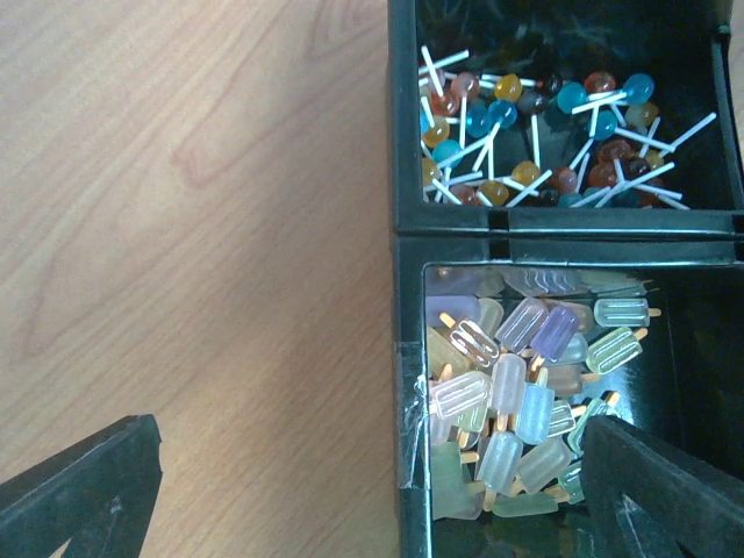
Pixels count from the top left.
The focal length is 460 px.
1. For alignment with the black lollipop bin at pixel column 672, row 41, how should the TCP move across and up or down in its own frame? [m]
0.148 m right, 0.086 m up
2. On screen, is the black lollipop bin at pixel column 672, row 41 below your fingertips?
no
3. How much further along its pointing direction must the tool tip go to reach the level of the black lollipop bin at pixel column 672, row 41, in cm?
18.0 cm
